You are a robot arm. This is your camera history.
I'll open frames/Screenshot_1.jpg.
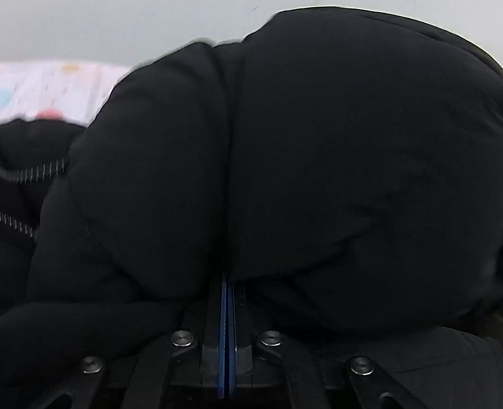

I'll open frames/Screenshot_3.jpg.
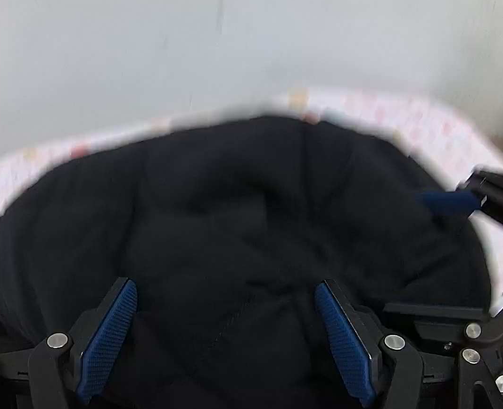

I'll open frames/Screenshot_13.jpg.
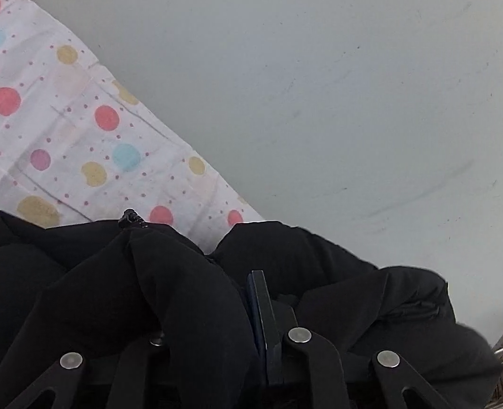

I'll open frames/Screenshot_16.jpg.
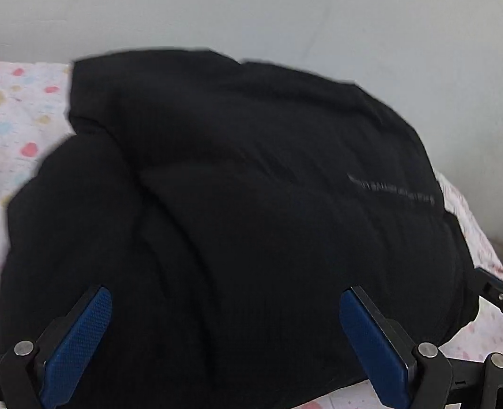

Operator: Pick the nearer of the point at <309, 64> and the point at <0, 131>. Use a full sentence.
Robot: In the comparison between the point at <309, 64> and the point at <0, 131>, the closer to the camera is the point at <0, 131>.
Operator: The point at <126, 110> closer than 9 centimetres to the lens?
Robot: No.
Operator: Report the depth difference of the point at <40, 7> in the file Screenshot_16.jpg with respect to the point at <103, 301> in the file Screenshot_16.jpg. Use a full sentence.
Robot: Depth-wise, the point at <40, 7> in the file Screenshot_16.jpg exceeds the point at <103, 301> in the file Screenshot_16.jpg by 20.9 centimetres.
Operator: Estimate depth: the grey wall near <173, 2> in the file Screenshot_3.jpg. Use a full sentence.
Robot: Looking through the camera, the grey wall near <173, 2> in the file Screenshot_3.jpg is about 32.4 centimetres away.
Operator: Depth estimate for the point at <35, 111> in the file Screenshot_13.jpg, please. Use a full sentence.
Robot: The depth of the point at <35, 111> in the file Screenshot_13.jpg is 15.1 centimetres.
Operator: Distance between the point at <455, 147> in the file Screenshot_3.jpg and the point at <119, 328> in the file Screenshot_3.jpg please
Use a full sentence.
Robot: The distance of the point at <455, 147> in the file Screenshot_3.jpg from the point at <119, 328> in the file Screenshot_3.jpg is about 71.4 centimetres.
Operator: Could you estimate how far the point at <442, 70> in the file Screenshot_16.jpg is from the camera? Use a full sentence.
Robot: Measured from the camera, the point at <442, 70> in the file Screenshot_16.jpg is 55.7 centimetres away.
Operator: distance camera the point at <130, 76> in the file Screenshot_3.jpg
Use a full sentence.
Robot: The point at <130, 76> in the file Screenshot_3.jpg has a depth from the camera of 37.6 centimetres.
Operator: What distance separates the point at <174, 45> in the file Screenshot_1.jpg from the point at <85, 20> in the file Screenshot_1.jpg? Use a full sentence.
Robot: The point at <85, 20> in the file Screenshot_1.jpg lies at a distance from the point at <174, 45> in the file Screenshot_1.jpg of about 12.7 centimetres.
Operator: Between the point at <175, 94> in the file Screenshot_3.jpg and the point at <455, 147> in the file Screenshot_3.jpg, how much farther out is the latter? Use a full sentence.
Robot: Subtracting the depth of the point at <175, 94> in the file Screenshot_3.jpg from that of the point at <455, 147> in the file Screenshot_3.jpg gives 10.7 centimetres.
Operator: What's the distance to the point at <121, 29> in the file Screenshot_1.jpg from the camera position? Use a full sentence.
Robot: From where the picture was taken, the point at <121, 29> in the file Screenshot_1.jpg is about 29.3 centimetres away.
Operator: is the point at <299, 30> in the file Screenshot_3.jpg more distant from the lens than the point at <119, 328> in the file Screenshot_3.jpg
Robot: Yes.
